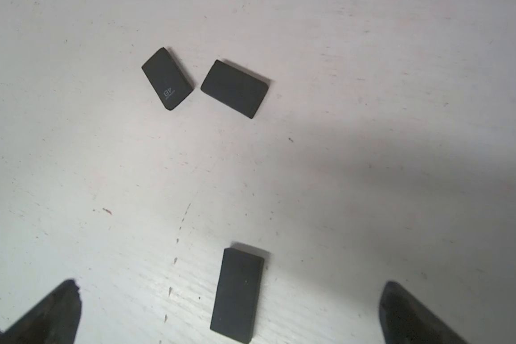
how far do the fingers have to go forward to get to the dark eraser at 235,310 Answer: about 5.2 centimetres
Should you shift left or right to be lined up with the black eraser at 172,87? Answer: left
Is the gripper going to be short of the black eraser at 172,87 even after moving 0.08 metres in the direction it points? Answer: yes
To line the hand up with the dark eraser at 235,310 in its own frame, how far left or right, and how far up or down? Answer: right 0.5 centimetres / down 8.3 centimetres
